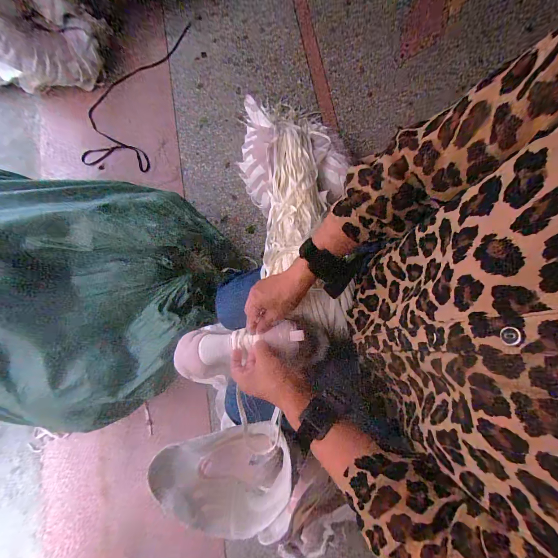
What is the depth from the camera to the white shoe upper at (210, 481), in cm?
43.2
